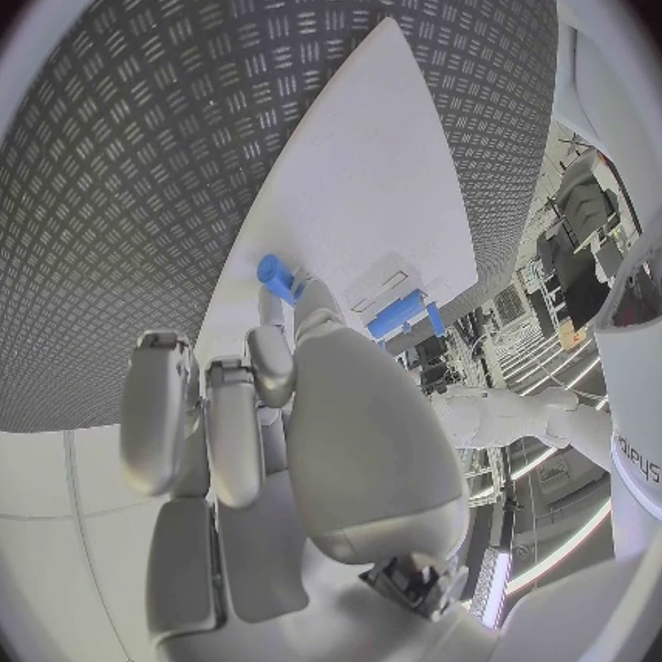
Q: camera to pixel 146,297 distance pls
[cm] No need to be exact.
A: Its depth is about 10 centimetres.
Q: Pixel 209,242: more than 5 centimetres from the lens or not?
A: Yes
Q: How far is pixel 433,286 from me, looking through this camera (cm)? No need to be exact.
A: Around 25 centimetres.
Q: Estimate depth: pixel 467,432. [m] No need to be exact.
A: 0.35 metres from the camera.
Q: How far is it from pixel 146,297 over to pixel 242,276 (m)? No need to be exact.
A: It's about 0.06 metres.
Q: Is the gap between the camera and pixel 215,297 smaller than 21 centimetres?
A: Yes
